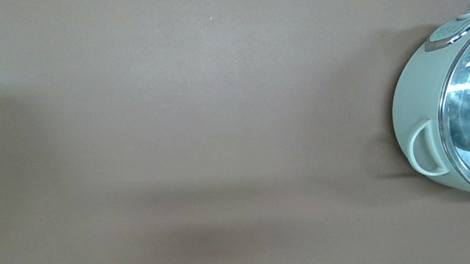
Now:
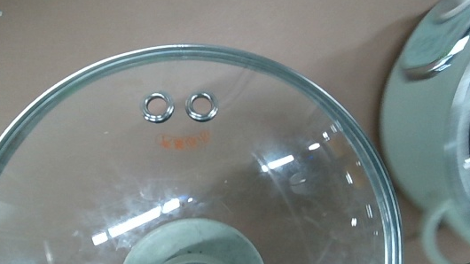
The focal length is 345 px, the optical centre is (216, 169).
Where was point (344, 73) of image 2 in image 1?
[384, 43]
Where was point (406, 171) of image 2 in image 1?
[405, 111]
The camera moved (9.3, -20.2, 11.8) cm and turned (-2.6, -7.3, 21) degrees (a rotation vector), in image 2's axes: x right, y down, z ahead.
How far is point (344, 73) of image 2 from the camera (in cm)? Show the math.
In image 1: (384, 43)
Lens distortion: small
Corrected for the turn = (384, 43) rotated by (2.6, 7.3, -21) degrees = (379, -49)
Parallax in y = -49 − 73 = -122 px
Pixels from centre = -49 − 169 = -218 px
Depth = (focal length × move down − pixels from centre × move ahead) ÷ parallax = (345 × (-20.2) − (-218) × 11.8) ÷ (-122) = (-6969 − (-2572.4)) ÷ (-122) = -4396.6 ÷ (-122) = 36.0 cm
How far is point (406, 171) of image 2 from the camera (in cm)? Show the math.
In image 1: (405, 111)
Lens distortion: small
Corrected for the turn = (405, 111) rotated by (2.6, 7.3, -21) degrees = (428, 11)
Parallax in y = 11 − 171 = -160 px
Pixels from centre = 11 − 169 = -158 px
Depth = (focal length × move down − pixels from centre × move ahead) ÷ parallax = (345 × (-20.2) − (-158) × 11.8) ÷ (-160) = (-6969 − (-1864.4)) ÷ (-160) = -5104.6 ÷ (-160) = 31.9 cm
